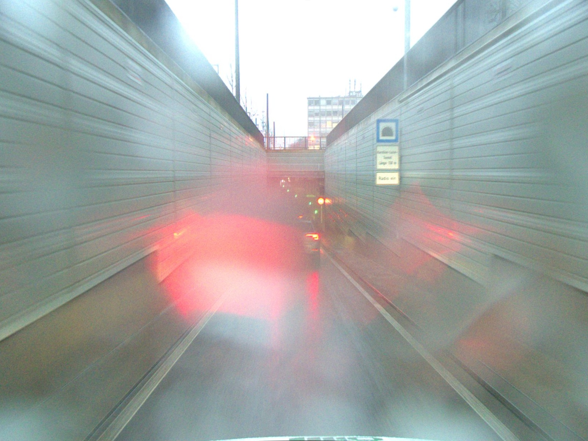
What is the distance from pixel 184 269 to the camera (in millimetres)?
10939

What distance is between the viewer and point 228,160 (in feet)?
61.7

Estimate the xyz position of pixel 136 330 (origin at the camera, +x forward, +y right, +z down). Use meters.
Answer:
(7.55, -1.99, 1.33)

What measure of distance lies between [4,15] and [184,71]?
7665 millimetres

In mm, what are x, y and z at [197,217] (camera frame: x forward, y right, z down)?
(12650, -2048, -70)

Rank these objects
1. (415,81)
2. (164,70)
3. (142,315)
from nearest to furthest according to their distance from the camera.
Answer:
(142,315) → (164,70) → (415,81)

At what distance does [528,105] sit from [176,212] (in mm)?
5913

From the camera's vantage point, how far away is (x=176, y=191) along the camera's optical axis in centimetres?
1026

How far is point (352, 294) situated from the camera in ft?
48.9

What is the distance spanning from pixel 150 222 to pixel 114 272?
179cm

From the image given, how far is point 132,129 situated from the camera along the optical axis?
7267 mm

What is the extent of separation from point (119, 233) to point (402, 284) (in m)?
7.69

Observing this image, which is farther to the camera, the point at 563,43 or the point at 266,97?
the point at 266,97

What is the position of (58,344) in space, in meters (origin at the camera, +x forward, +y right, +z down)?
(5.04, -1.98, 1.00)

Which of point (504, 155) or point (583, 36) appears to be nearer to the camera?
point (583, 36)

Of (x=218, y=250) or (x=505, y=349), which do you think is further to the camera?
(x=218, y=250)

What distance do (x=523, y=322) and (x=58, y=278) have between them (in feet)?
18.1

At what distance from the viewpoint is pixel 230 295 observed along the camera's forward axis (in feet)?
38.3

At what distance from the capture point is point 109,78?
647 cm

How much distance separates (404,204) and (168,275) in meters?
7.41

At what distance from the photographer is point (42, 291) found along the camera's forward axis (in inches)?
183

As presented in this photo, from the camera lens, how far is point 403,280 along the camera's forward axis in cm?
1491

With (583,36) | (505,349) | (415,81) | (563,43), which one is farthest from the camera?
(415,81)
